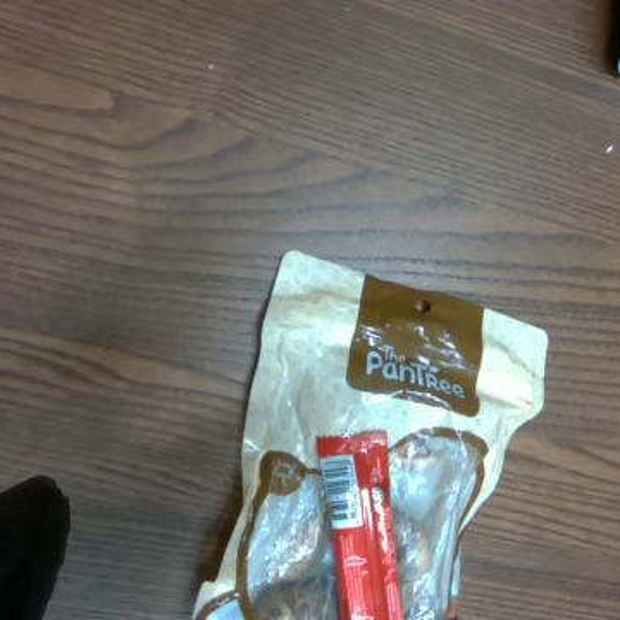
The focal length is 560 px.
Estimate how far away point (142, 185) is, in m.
0.275
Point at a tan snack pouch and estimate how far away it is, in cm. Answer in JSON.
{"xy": [391, 359], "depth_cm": 27.7}
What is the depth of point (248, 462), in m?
0.275
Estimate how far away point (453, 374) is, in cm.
28.5
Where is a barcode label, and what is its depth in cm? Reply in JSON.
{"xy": [338, 465], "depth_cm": 26.4}
